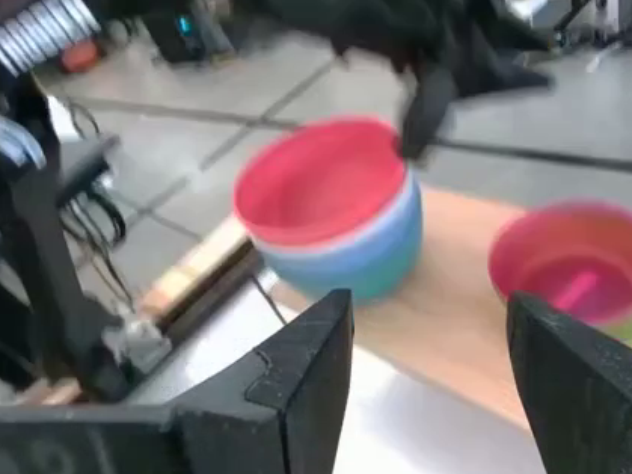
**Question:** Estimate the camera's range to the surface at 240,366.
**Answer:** about 0.07 m

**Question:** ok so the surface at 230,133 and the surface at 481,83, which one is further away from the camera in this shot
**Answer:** the surface at 230,133

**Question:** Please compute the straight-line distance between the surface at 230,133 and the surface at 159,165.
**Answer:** about 0.55 m

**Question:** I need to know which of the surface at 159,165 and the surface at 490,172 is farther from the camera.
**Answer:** the surface at 159,165

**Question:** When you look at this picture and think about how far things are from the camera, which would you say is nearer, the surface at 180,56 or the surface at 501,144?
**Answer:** the surface at 501,144

